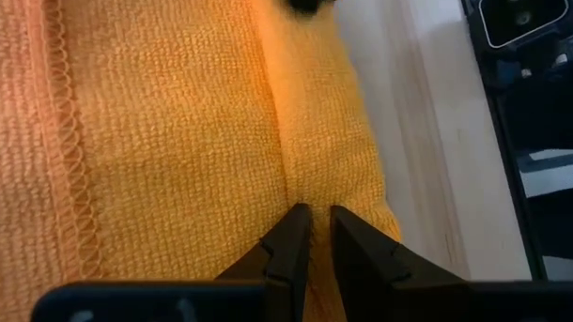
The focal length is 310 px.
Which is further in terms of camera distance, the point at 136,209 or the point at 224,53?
the point at 224,53

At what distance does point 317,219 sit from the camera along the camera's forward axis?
4.15 inches

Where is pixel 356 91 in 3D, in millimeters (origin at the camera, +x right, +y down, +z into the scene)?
(28, -28, 121)

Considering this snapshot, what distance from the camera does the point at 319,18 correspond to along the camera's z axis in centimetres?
12.0

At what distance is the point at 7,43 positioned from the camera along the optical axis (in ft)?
0.27

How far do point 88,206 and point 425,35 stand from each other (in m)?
0.17

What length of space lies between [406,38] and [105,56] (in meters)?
0.13

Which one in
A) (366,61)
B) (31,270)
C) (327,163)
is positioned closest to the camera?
(31,270)

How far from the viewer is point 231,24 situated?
11.4cm

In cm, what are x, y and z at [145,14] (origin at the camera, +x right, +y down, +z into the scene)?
(-4.7, -4.9, 10.2)

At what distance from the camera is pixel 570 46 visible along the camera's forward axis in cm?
18.4

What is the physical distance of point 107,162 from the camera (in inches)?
3.46

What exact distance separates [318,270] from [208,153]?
0.05 meters

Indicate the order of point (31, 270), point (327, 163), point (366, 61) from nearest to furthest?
point (31, 270) → point (327, 163) → point (366, 61)

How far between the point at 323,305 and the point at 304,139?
0.06 metres

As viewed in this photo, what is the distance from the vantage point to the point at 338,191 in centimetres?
10.9

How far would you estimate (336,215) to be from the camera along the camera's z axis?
9.5 centimetres

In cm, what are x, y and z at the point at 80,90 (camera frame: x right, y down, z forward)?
(-6.0, -2.1, 8.9)

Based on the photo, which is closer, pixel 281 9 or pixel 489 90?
pixel 281 9

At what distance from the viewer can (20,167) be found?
0.08 m

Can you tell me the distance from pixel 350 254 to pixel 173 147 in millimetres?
62

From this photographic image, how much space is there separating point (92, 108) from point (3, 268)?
4.6 centimetres

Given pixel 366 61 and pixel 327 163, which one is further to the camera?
pixel 366 61
